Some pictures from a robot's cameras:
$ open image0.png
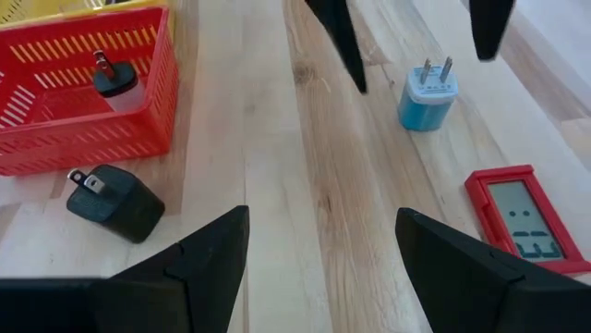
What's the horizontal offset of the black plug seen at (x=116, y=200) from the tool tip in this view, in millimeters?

Left: 109 mm

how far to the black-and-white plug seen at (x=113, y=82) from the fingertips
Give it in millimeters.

Approx. 200 mm

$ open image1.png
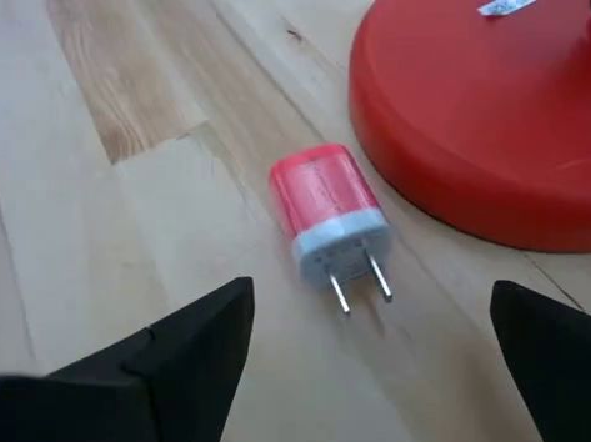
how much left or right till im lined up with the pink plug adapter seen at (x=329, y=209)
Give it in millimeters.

Left: 13 mm

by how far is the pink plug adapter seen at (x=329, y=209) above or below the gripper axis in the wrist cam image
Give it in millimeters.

Up: 20 mm

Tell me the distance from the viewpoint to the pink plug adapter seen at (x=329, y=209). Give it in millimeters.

Approx. 114 mm

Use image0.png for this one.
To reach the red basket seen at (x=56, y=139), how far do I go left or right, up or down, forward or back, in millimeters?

Left: 169 mm, up: 5 mm and forward: 93 mm

